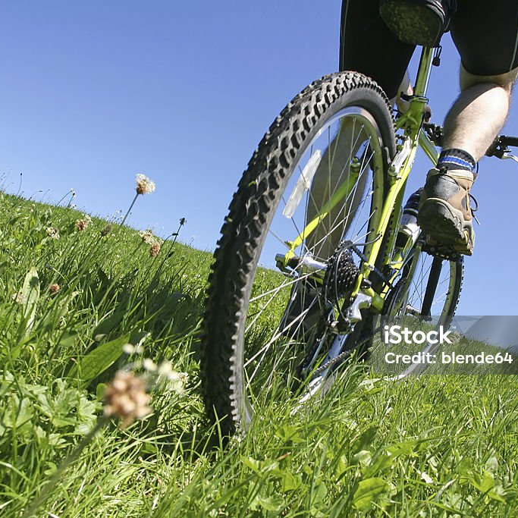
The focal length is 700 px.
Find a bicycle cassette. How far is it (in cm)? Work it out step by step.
Position in the image: (340, 273)
Edge pixels: (334, 301), (348, 241)
Size in the image = √((348 − 334)² + (301 − 241)²) = 62 px
Real size ≈ 12.5 cm
Distance = focal length × real size ÷ size in the image = 700 × 12.5 ÷ 62 = 141.1 cm
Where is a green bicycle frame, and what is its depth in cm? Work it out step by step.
Position in the image: (390, 178)
Edge pixels: (353, 294), (434, 50)
Size in the image = √((434 − 353)² + (294 − 50)²) = 257 px
Real size ≈ 57.7 cm
Distance = focal length × real size ÷ size in the image = 700 × 57.7 ÷ 257 = 157.2 cm
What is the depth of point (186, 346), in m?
1.25
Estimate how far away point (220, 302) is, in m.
1.05
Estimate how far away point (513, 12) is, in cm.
142.9
